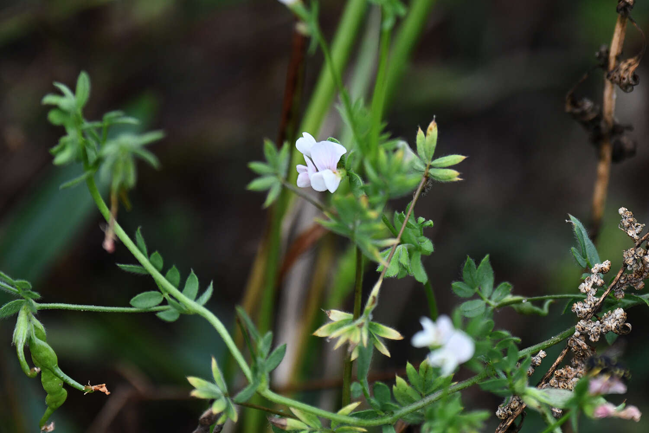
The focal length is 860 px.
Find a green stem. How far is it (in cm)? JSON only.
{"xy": [415, 404], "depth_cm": 14.7}
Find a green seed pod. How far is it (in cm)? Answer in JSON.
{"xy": [22, 340], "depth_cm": 14.7}
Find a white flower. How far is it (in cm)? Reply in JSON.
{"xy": [444, 344], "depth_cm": 12.8}
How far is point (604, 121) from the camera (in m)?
0.206
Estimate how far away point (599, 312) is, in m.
0.155
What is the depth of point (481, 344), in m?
0.139
